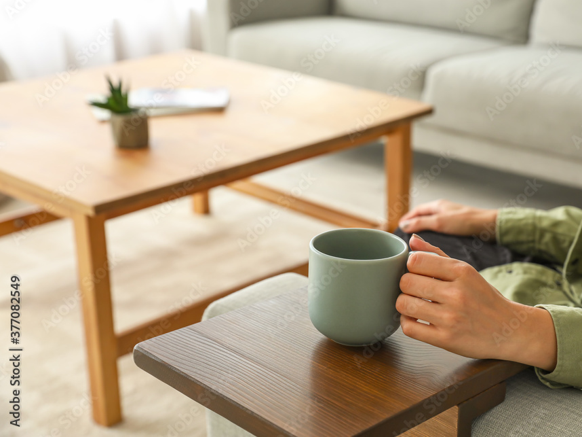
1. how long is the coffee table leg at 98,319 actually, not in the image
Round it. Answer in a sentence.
I'd guess 32 cm.
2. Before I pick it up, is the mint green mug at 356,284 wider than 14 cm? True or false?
False.
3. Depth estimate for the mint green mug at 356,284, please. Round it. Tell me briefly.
Approximately 107 cm.
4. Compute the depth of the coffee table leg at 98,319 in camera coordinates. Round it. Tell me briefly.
177 cm.
